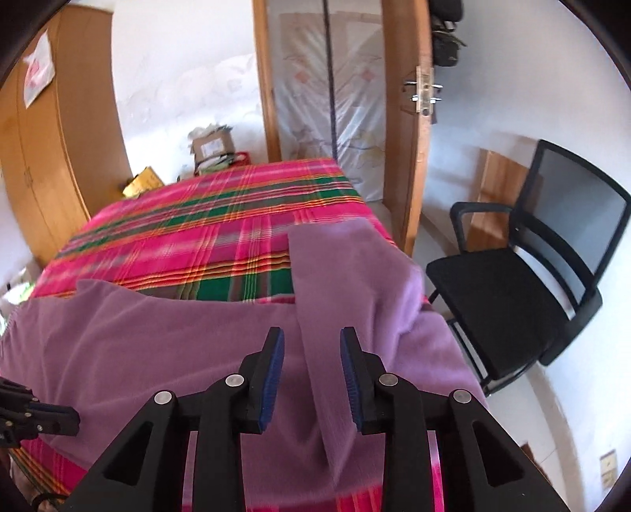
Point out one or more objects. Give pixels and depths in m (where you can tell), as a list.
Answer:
- cardboard box (215,147): 1.126 m
- wardrobe (51,157)
- wooden door (406,157)
- black mesh office chair (512,283)

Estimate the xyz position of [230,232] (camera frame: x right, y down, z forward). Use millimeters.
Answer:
(-119, -53, 324)

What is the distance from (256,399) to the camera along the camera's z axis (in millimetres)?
69

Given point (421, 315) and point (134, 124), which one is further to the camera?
point (134, 124)

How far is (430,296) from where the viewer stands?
0.803m

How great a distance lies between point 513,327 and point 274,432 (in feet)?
2.240

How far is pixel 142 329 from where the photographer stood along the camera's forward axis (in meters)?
0.183

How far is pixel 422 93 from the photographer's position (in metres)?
0.573

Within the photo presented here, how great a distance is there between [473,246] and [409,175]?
0.484 meters

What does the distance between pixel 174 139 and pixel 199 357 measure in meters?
1.508

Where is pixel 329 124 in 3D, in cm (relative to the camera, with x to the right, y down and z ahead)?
(9.9, -103.2, 149.1)

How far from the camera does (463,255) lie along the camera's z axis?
727 millimetres

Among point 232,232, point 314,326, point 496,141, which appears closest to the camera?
point 314,326

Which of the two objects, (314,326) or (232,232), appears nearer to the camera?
(314,326)

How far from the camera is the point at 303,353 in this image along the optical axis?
163 mm

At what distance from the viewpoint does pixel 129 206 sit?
50.0 centimetres

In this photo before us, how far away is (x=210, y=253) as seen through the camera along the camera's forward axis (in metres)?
0.288

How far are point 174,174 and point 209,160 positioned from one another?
1.116 feet
